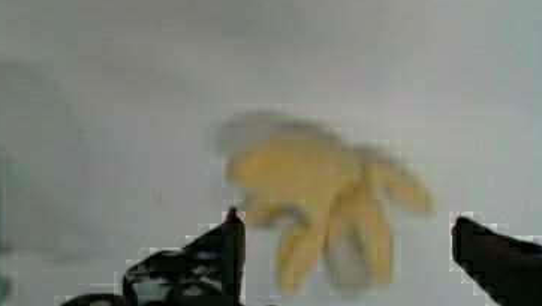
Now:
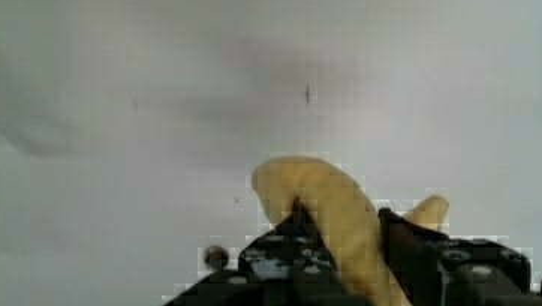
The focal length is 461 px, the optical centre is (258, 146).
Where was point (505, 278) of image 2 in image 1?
on the gripper
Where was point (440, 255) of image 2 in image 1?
on the gripper
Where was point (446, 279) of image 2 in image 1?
on the gripper
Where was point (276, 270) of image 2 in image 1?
on the gripper
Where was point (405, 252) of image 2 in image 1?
on the gripper
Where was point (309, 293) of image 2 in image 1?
on the gripper
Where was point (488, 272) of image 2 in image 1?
on the gripper
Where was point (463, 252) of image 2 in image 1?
on the gripper
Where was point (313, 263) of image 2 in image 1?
on the gripper
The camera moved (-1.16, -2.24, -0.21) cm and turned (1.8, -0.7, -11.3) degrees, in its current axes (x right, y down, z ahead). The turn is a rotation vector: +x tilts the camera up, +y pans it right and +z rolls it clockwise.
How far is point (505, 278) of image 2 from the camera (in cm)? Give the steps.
In image 1: it moves with the camera, so can't triangulate
Depth by eye ≈ 11.0 cm
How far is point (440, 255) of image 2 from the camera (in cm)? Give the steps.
In image 1: it moves with the camera, so can't triangulate
Depth by eye ≈ 12.7 cm
